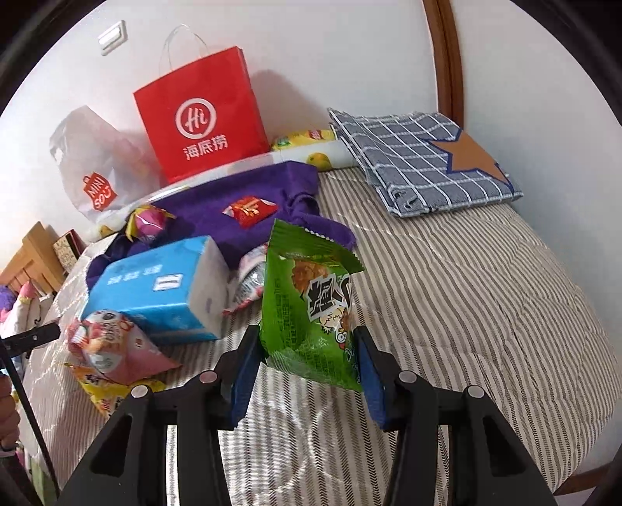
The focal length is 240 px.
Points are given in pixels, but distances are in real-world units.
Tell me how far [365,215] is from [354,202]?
3.7 centimetres

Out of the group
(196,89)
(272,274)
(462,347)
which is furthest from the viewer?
(196,89)

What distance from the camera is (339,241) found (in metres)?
0.244

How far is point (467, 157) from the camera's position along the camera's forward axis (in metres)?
0.313

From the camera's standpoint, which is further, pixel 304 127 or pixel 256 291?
pixel 304 127

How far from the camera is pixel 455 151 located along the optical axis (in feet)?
1.074

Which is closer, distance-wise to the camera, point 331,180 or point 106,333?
point 106,333

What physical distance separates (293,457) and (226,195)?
0.386m

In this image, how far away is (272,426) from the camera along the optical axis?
0.135 m

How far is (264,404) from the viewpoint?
0.481ft

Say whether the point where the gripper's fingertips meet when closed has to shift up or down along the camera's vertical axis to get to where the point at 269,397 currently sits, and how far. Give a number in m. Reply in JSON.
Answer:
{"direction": "down", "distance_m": 0.052}

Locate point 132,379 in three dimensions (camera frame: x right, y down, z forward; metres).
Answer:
(-0.139, 0.086, 0.139)

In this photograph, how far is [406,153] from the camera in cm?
33.5

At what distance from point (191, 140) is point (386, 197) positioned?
0.377m

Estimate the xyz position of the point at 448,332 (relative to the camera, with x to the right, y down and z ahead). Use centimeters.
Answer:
(11.0, 4.8, 16.0)

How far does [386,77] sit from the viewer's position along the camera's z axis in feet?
1.344

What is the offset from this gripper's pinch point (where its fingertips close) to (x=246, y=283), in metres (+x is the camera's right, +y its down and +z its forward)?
(-0.053, -0.025, 0.072)

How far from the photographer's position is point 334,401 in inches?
5.58

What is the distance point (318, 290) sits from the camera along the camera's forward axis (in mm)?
110

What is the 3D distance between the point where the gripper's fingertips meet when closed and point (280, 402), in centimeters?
6.0

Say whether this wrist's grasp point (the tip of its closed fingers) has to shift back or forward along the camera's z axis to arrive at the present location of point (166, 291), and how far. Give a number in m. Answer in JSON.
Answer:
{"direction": "forward", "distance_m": 0.032}

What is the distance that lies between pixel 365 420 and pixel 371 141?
0.352m

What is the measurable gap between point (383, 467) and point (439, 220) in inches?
10.58

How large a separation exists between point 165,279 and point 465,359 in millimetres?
241

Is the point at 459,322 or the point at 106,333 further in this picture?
the point at 459,322

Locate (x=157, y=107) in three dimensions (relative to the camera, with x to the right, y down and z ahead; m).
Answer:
(-0.288, -0.314, 0.311)

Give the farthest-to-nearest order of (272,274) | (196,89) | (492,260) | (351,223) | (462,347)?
(196,89), (351,223), (492,260), (462,347), (272,274)
